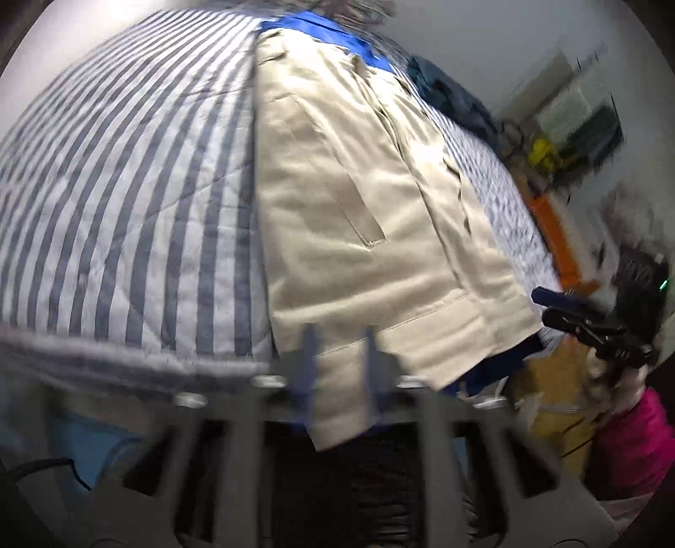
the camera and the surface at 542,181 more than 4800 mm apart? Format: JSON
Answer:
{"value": false}
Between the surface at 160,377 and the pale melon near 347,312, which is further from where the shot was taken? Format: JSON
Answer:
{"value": null}
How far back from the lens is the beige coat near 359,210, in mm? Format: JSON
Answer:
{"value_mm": 171}
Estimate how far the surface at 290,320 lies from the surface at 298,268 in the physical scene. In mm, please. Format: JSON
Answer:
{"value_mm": 30}
